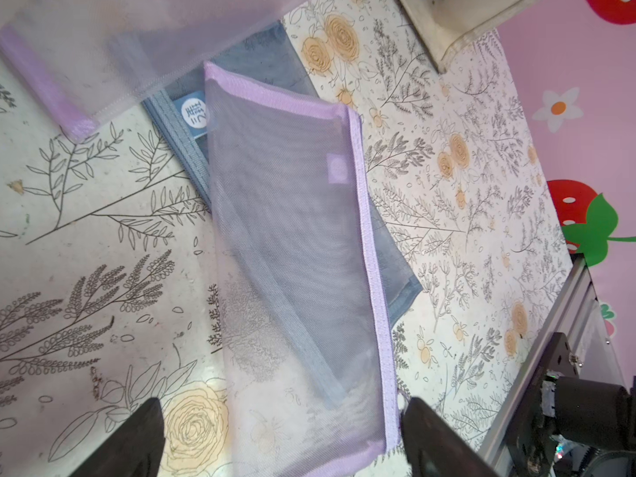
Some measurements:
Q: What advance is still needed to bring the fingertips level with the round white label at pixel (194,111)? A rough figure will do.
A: Still 5 in.
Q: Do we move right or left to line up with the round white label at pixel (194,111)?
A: That's left.
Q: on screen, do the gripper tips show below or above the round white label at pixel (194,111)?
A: In the frame, the gripper tips are below the round white label at pixel (194,111).
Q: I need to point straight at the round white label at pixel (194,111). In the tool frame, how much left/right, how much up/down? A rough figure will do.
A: Go 2 in left and 3 in up.
